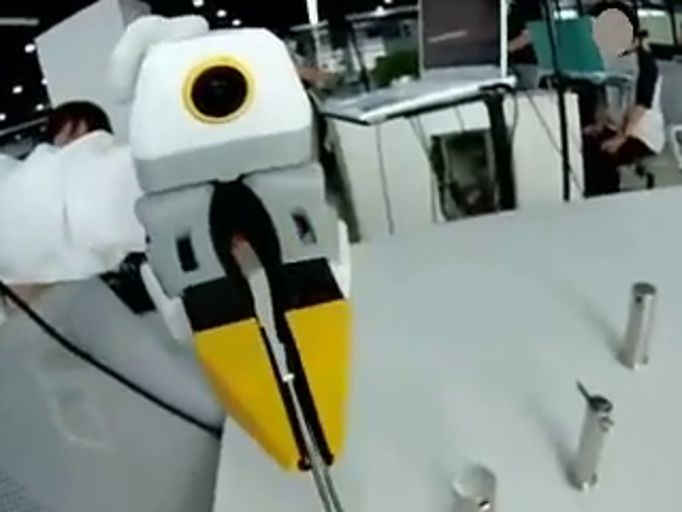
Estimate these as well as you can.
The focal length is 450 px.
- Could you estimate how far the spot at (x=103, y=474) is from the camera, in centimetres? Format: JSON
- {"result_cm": 23.6}
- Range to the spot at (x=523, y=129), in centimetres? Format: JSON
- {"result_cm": 200.3}
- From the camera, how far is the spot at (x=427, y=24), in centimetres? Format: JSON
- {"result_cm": 87.6}
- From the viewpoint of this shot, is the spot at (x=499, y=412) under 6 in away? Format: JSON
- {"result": false}
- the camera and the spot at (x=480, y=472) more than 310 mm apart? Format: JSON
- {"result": false}
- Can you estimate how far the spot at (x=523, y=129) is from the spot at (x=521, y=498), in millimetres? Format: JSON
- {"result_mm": 2086}
